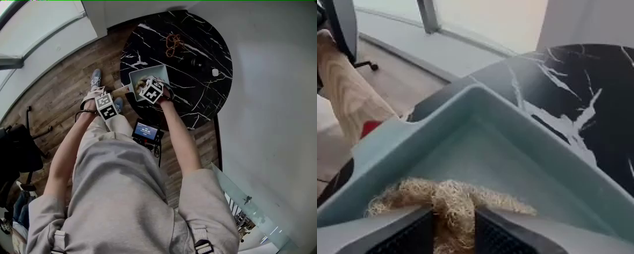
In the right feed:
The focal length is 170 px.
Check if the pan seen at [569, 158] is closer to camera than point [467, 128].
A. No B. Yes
B. Yes
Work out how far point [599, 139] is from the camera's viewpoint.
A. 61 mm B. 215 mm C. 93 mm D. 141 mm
D. 141 mm
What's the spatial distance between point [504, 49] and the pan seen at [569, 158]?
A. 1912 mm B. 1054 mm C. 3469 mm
B. 1054 mm
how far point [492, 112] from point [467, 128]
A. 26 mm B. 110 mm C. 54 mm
A. 26 mm
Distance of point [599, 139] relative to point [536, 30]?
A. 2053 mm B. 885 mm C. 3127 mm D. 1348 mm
B. 885 mm
